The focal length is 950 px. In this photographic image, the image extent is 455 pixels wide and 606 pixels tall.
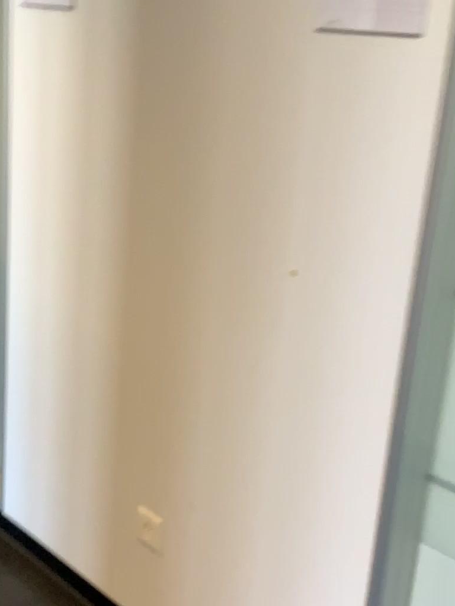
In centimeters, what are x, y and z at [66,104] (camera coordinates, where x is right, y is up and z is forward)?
(-38, 48, 225)

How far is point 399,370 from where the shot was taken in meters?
1.65

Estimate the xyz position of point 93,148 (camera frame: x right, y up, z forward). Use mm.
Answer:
(-312, 359, 2194)

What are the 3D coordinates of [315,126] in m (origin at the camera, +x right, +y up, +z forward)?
(0.16, 0.31, 1.71)

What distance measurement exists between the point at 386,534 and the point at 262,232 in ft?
1.98

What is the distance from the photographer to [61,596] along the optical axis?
246 cm

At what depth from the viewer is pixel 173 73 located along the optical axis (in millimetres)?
1959

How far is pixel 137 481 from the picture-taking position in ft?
7.45

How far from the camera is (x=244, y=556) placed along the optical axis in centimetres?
203

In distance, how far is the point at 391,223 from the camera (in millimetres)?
1627

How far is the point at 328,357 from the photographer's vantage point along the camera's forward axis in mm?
1773

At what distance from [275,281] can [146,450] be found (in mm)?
615

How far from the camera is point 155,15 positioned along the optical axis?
1.97 meters

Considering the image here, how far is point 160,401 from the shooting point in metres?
2.16
